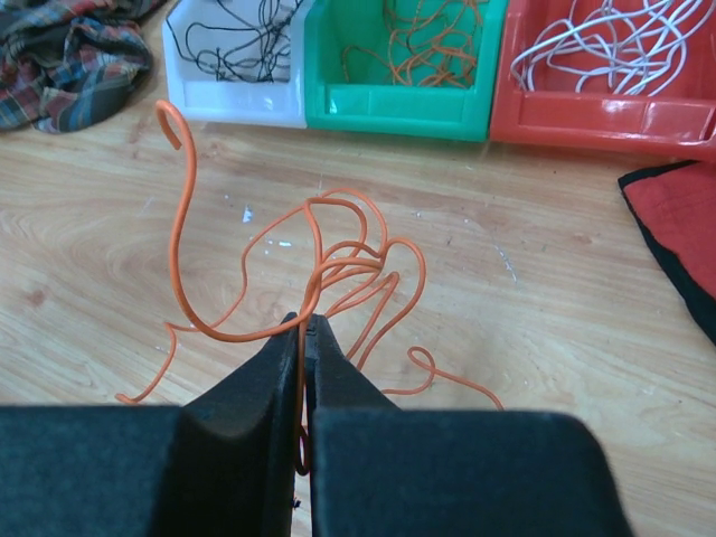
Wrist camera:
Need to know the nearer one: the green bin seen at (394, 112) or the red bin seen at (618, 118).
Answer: The red bin.
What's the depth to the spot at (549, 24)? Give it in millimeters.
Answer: 300 millimeters.
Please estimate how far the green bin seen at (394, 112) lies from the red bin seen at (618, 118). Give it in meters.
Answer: 0.122 meters.
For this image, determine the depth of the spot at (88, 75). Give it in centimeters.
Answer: 44.5 centimeters.
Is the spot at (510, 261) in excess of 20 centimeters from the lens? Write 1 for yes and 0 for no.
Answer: 1
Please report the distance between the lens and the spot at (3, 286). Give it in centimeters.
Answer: 35.9 centimeters.
